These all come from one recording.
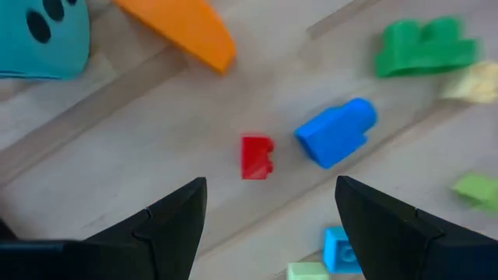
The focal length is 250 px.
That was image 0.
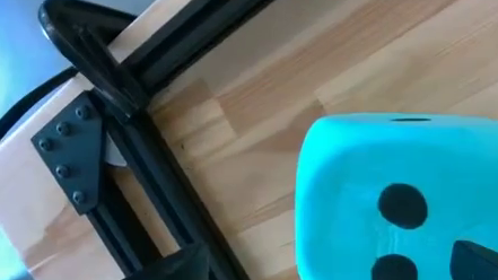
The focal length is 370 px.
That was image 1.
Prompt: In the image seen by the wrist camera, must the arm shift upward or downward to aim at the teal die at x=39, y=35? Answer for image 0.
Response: up

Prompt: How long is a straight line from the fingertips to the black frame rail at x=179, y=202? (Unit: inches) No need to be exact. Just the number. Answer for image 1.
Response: 6

